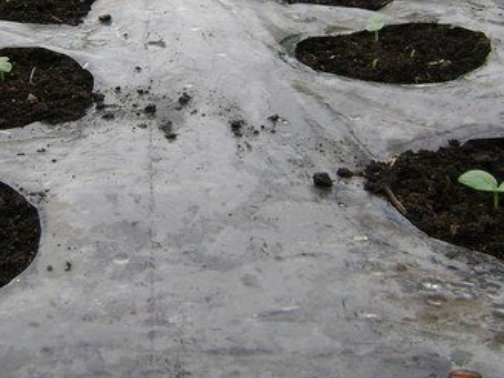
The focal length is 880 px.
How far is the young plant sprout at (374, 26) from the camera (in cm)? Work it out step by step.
Endpoints: (382, 14), (372, 40)
Physical size ≈ 6.5 cm
Size in pixels = √((382 - 372)² + (40 - 14)²) = 28 px
Depth = focal length · physical size / size in pixels = 880 · 6.5 / 28 = 204.3 cm
